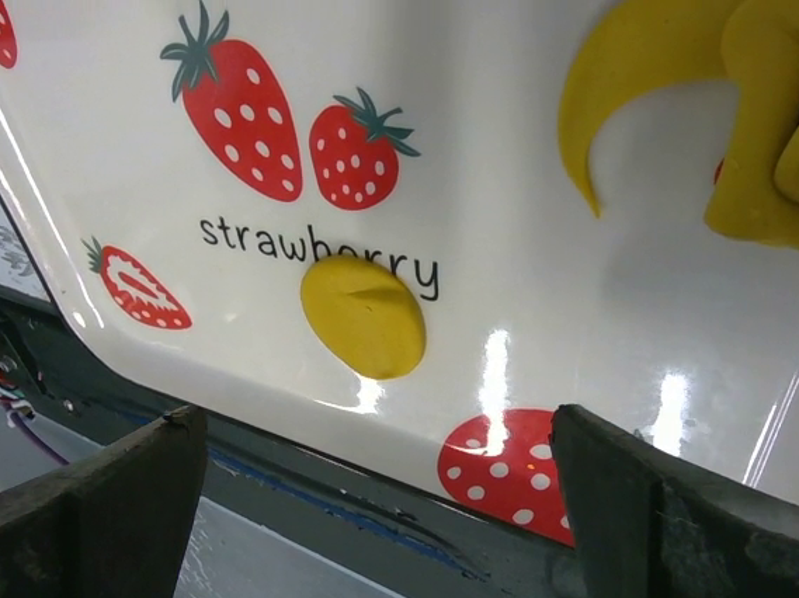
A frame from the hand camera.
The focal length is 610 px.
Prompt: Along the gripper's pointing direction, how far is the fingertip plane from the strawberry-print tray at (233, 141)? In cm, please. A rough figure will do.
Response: 11

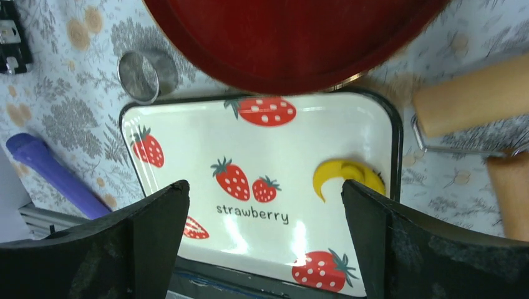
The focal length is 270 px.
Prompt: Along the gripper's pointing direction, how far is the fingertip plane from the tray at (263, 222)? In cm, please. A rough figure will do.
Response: 8

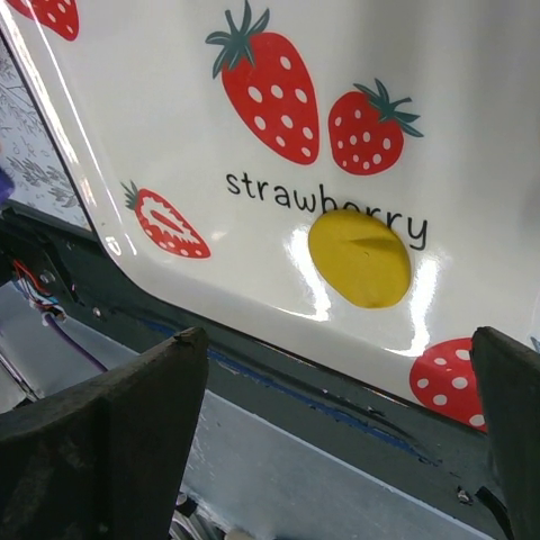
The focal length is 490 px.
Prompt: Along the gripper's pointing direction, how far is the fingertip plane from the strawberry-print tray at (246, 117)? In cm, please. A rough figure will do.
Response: 11

